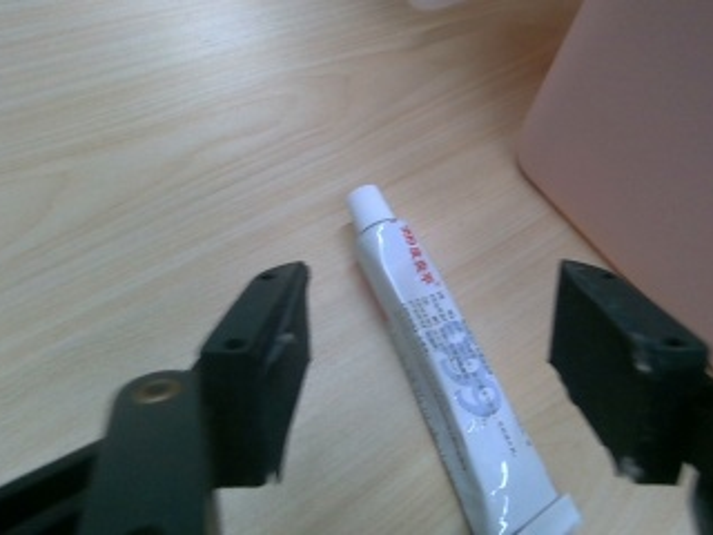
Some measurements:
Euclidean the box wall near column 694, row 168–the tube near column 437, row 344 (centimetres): 9.7
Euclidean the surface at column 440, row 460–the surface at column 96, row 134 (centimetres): 17.7
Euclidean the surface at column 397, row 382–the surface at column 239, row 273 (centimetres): 6.8
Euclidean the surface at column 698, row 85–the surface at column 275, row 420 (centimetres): 14.4
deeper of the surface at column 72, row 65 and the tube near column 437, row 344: surface at column 72, row 65
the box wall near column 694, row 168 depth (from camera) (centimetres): 14.3
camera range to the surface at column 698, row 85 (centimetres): 13.1
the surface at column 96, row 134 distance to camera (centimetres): 19.6
